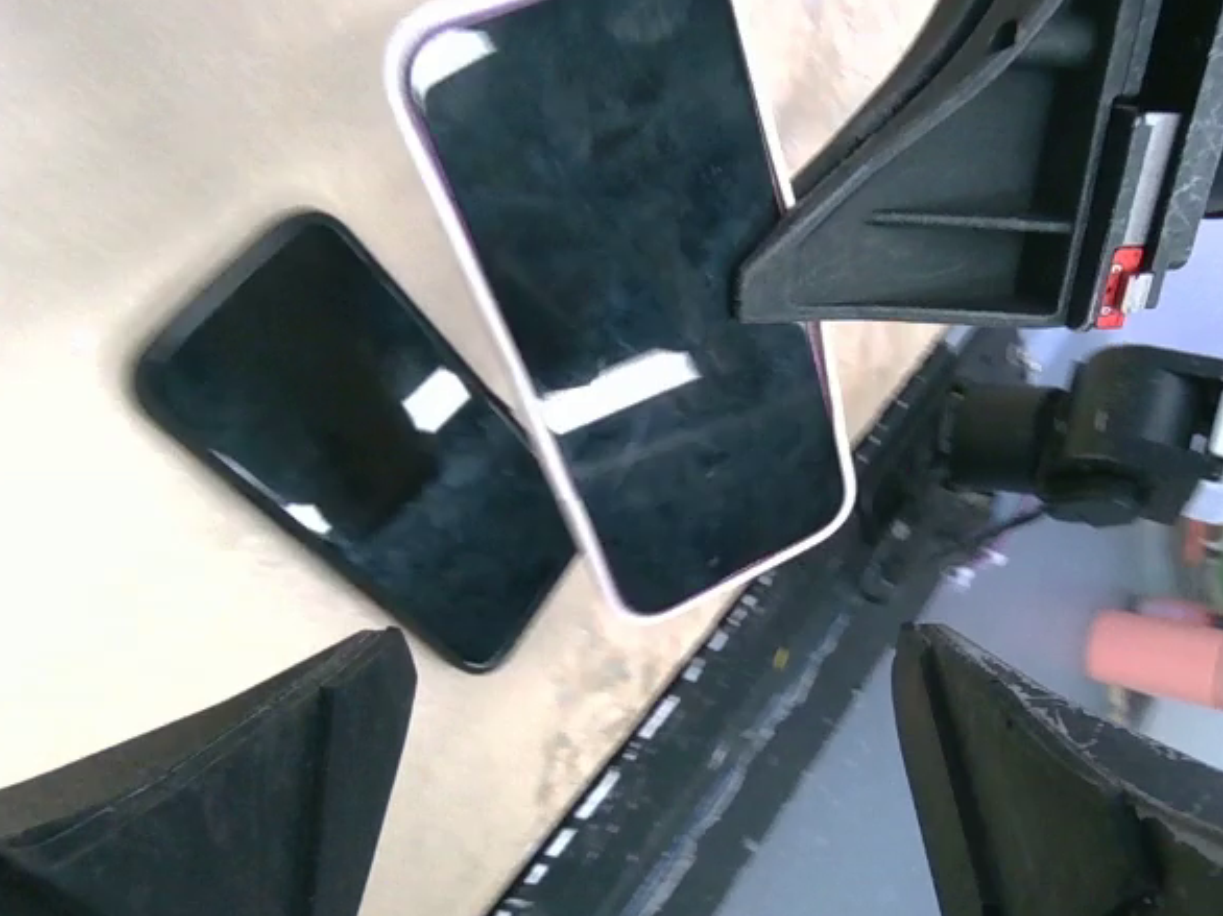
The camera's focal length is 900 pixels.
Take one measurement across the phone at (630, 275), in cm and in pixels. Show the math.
Real size: about 7.0 cm
Opposite edges: (492, 333), (781, 213)
Apparent size = sqrt((781 - 492)^2 + (333 - 213)^2) = 313 px
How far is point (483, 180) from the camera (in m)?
0.17
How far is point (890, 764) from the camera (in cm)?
53.6
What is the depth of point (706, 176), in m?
0.19
